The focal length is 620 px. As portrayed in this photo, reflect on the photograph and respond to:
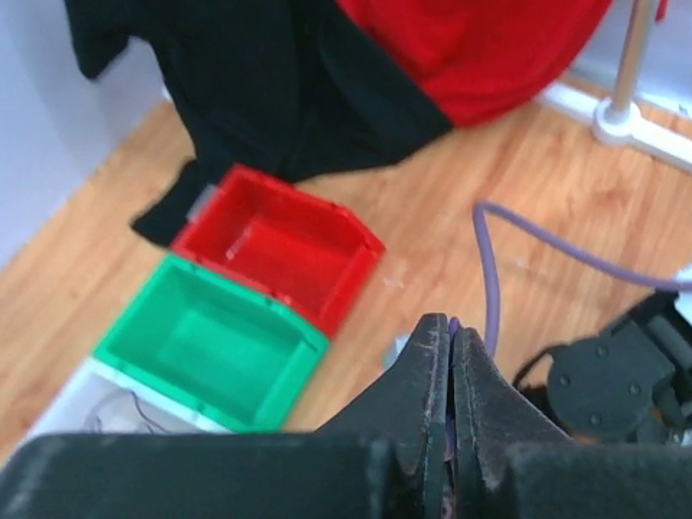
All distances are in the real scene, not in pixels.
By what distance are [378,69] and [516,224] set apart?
0.779ft

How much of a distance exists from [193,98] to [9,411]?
14.64 inches

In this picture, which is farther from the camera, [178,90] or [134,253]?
[134,253]

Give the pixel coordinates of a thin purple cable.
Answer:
(490, 280)

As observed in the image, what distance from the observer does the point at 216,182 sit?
720 millimetres

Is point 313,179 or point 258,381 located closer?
point 258,381

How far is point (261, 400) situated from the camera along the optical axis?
0.656m

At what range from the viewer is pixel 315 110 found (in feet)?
2.533

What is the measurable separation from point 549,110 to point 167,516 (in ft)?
2.695

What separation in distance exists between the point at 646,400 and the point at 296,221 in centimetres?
47.1

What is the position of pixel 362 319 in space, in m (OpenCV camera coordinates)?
(0.020, 0.065, 0.683)

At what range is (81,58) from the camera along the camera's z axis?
2.052ft

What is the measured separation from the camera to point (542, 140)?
2.488 feet

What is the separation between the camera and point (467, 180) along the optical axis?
29.38 inches

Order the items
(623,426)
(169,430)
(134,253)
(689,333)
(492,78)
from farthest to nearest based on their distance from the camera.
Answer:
(134,253), (492,78), (169,430), (689,333), (623,426)

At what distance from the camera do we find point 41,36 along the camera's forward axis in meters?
0.704

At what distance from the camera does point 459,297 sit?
676mm

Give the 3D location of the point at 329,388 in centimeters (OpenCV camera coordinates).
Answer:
(-1.5, 13.2, 65.2)
